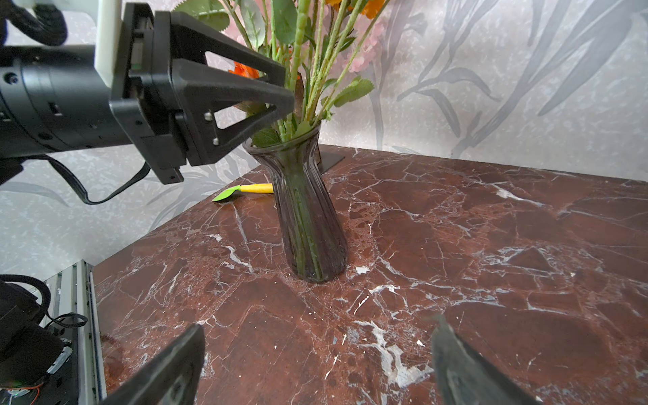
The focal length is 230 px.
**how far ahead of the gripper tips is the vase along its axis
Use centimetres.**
19.6

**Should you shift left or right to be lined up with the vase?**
left

